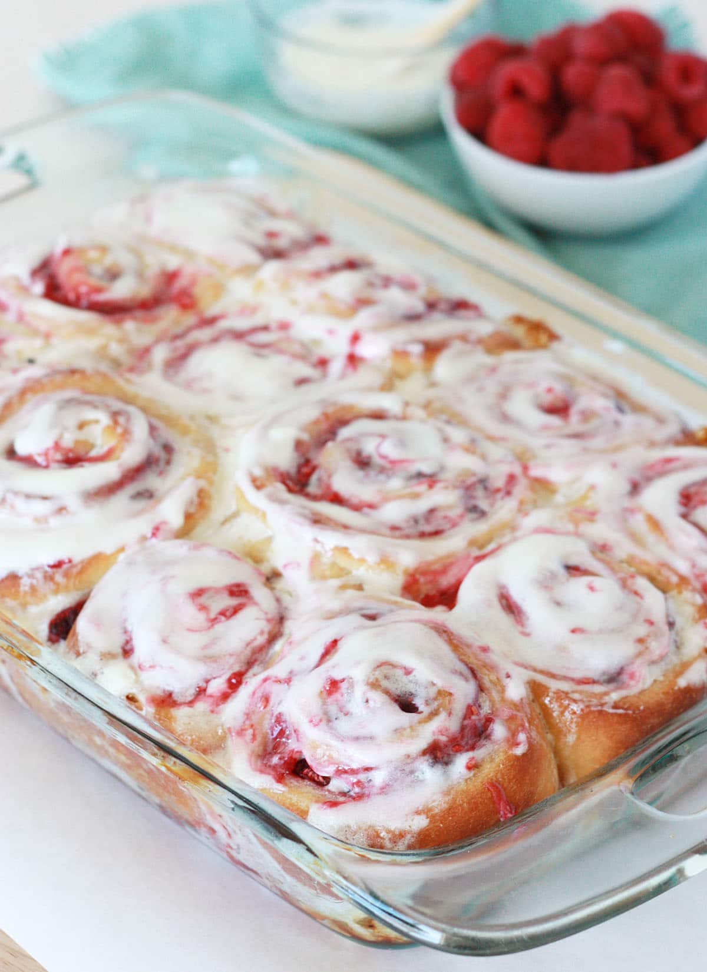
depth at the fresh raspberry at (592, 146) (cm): 59
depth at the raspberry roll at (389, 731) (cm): 38
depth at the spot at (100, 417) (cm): 46
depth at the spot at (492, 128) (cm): 61
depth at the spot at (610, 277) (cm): 61
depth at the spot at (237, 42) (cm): 72
